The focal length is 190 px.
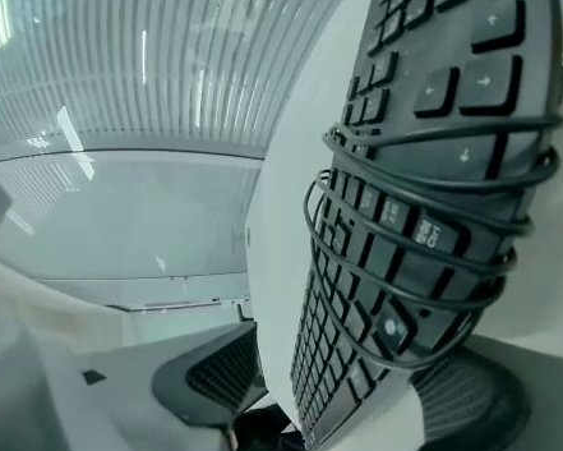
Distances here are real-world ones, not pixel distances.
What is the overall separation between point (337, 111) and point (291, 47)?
7.24 inches

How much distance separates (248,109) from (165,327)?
10.994 ft

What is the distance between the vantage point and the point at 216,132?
1.301 feet

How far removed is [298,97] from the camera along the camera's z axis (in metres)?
0.300

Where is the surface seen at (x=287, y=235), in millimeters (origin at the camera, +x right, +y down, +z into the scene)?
(11, 18, 341)

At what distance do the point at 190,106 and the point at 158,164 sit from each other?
17.7 centimetres

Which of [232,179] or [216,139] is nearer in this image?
[216,139]

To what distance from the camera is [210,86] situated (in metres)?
0.304

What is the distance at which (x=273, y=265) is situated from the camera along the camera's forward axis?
434mm

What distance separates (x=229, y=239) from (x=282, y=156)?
58.1cm

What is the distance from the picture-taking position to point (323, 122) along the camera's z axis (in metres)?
0.218

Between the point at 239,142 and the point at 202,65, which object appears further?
the point at 239,142

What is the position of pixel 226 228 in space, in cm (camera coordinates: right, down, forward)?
(-21.7, 1.0, 77.9)

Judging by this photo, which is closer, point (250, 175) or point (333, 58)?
point (333, 58)

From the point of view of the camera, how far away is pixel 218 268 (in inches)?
44.64

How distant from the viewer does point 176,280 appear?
113.2cm

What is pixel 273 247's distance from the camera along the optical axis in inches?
17.01
